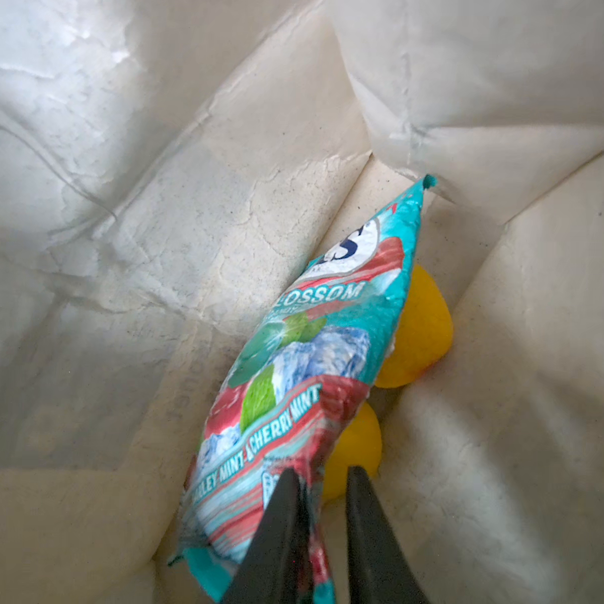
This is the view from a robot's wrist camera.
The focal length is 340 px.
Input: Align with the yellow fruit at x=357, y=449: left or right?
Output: right
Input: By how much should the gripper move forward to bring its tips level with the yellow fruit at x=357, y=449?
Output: about 64 millimeters
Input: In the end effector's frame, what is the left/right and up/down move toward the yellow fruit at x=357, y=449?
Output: right 20 millimeters; down 63 millimeters
